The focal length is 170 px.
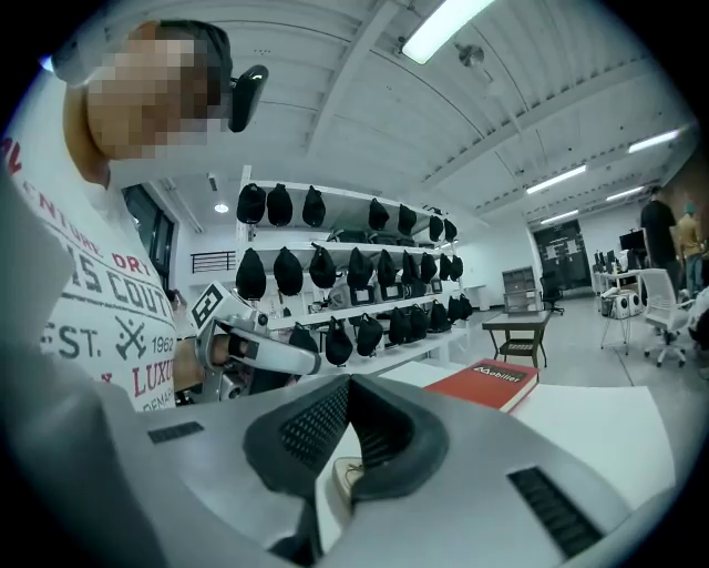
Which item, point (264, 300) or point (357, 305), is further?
point (357, 305)

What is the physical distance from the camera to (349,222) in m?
1.50

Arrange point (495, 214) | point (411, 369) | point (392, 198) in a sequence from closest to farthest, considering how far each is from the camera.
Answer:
point (411, 369) < point (392, 198) < point (495, 214)

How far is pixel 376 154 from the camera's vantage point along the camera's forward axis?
1.84 m

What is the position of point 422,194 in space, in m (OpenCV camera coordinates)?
(1.182, -1.623, 2.555)

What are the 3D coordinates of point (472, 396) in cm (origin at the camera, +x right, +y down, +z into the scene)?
(23.3, 21.3, 25.5)

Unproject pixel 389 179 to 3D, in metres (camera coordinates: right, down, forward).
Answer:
(0.554, -1.726, 2.337)

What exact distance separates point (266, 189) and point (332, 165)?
1.53 m

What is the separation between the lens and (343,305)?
1173mm

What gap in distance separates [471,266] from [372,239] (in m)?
4.72

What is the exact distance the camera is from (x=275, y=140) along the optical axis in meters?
1.41

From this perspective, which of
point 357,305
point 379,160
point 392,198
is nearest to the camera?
point 357,305

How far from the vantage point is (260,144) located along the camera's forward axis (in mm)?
1425

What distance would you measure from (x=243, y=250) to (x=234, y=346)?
773 millimetres

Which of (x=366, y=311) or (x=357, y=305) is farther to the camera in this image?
(x=357, y=305)

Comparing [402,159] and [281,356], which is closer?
[281,356]

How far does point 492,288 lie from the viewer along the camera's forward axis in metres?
4.04

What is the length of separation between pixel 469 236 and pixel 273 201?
220.13 inches

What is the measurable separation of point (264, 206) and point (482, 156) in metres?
2.73

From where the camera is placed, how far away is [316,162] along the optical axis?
1846mm

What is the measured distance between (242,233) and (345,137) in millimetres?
1694

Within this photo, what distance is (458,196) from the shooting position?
289.7cm

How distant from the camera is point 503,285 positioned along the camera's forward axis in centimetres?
375.7
